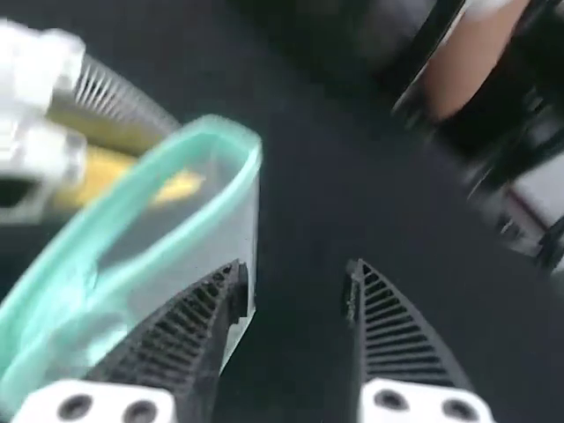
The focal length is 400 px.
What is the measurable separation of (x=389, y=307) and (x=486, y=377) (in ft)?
1.230

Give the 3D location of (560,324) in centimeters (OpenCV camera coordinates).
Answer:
(33.4, 14.0, 47.1)

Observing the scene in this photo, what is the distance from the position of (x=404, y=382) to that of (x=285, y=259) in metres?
0.295

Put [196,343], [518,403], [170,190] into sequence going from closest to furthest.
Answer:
[196,343] → [170,190] → [518,403]

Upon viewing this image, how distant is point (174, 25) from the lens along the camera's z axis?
0.466 metres

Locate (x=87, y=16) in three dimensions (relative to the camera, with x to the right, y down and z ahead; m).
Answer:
(-0.200, -0.201, 0.425)

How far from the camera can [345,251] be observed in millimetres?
404

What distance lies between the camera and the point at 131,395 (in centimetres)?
7.7

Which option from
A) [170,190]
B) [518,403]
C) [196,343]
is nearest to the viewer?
[196,343]

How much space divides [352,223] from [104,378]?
1.177 ft

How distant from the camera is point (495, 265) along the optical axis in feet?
1.566

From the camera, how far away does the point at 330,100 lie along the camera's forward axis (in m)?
0.502

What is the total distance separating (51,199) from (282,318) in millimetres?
239

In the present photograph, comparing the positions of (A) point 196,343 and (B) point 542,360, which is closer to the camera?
(A) point 196,343

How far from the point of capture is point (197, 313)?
10.8 cm

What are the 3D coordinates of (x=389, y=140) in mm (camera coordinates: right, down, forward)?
(144, -83, 508)

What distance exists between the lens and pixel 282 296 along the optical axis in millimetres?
357

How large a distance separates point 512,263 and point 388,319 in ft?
1.547

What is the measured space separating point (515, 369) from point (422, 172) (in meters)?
0.239

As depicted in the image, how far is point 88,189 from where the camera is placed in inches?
6.28

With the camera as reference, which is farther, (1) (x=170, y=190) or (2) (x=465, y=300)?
(2) (x=465, y=300)

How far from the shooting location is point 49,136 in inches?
5.68

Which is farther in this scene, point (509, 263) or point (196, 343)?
point (509, 263)
